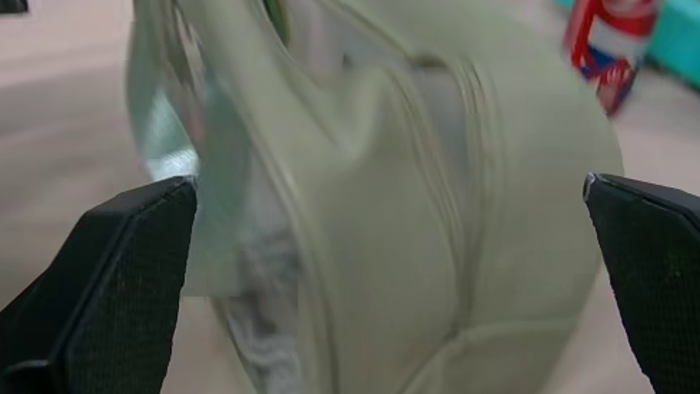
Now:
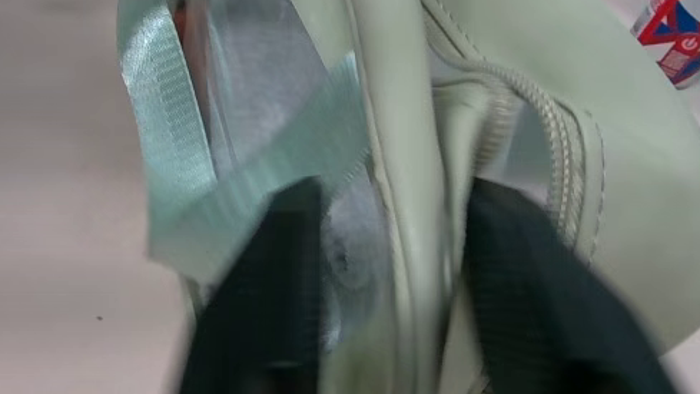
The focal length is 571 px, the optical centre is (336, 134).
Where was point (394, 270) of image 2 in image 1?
moved
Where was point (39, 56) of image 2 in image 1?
hidden
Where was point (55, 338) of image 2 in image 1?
out of view
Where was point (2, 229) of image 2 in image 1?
out of view
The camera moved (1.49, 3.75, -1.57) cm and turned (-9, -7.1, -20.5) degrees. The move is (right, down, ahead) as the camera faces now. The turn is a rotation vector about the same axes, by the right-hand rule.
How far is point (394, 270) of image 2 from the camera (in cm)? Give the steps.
In image 1: it moved, so can't triangulate
Depth ≈ 7.9 cm
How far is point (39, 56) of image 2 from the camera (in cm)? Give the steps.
In image 1: hidden, so can't triangulate
Depth ≈ 27.7 cm
